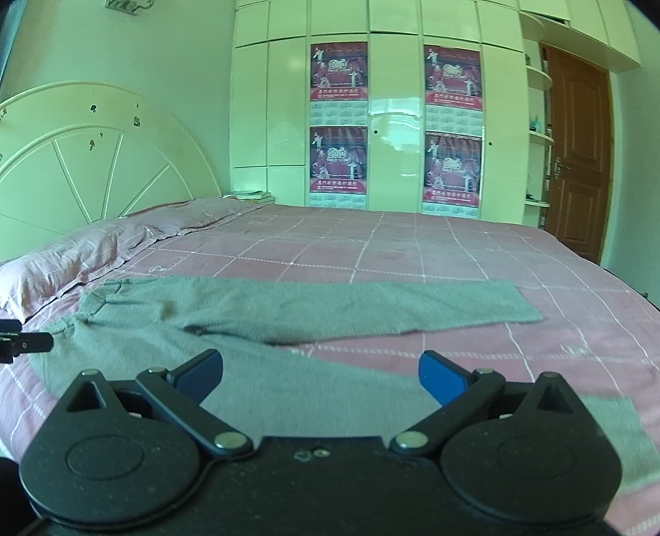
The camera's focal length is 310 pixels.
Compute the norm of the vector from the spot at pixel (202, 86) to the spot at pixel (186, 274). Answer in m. 1.502m
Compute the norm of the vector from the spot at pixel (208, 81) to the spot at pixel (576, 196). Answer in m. 2.887m
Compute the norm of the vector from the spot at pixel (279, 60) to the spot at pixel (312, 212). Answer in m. 1.229m
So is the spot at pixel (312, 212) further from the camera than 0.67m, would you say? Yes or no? yes
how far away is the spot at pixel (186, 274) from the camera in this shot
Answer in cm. 65.6cm
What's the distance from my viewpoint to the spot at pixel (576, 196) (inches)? 72.9in
